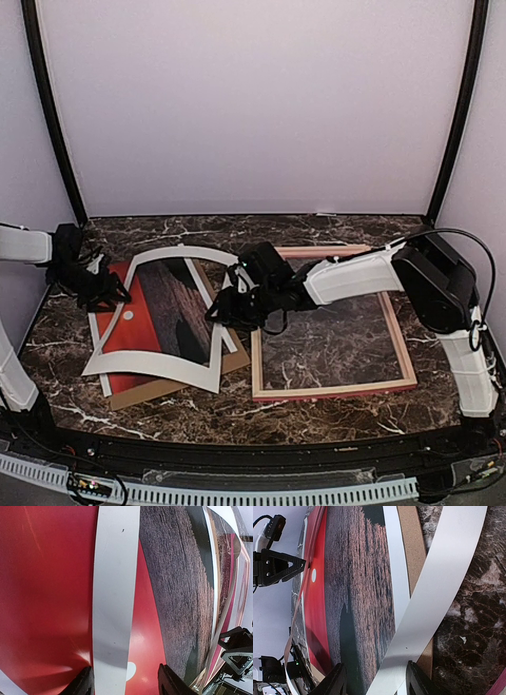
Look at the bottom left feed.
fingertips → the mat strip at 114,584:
2.6 in
